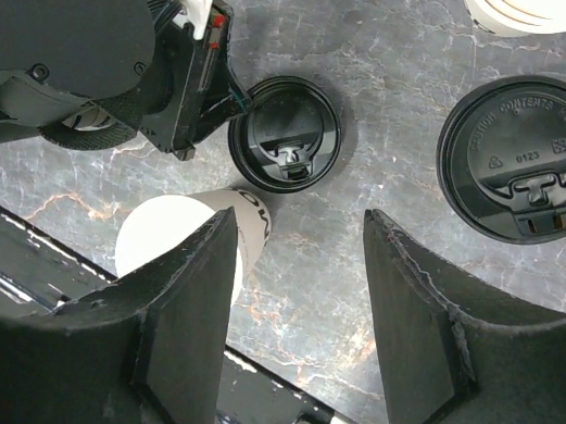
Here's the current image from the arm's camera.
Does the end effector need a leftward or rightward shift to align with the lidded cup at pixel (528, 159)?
right
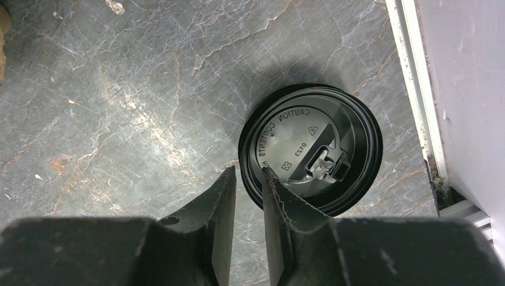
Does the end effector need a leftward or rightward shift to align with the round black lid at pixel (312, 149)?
right
